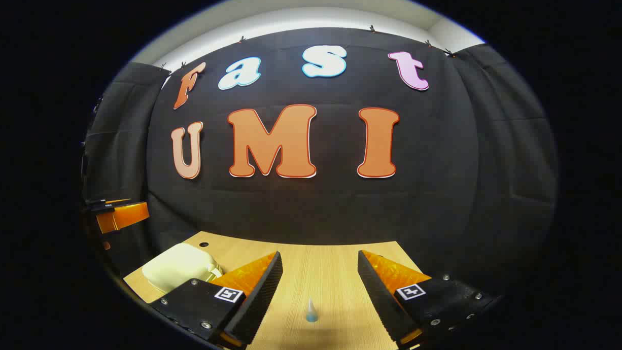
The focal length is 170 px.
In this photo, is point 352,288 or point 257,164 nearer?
point 352,288

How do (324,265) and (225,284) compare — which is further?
(324,265)

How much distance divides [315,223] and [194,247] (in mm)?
523

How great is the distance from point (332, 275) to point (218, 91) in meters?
1.040

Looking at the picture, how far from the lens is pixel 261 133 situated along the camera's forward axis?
61.6cm

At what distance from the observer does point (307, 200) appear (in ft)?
2.207

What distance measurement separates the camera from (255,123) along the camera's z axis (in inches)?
24.05

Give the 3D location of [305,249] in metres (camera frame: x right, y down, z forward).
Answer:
(-0.029, 0.388, 0.687)

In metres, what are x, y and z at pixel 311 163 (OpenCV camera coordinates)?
(0.003, -0.050, 0.633)

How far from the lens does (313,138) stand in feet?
2.017

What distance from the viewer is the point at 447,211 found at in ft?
2.002

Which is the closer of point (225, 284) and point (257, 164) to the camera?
point (225, 284)

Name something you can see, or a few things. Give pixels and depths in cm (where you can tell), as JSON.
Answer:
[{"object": "bottle", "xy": [311, 310]}, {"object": "wooden table", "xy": [324, 264], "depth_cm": 56.2}, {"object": "suitcase", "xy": [177, 266]}]

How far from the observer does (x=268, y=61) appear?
57.4cm

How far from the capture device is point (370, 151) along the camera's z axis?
61.8 cm

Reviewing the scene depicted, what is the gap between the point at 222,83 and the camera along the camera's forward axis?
608 mm

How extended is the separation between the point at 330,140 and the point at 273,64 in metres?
0.497

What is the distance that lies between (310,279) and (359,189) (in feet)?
1.448
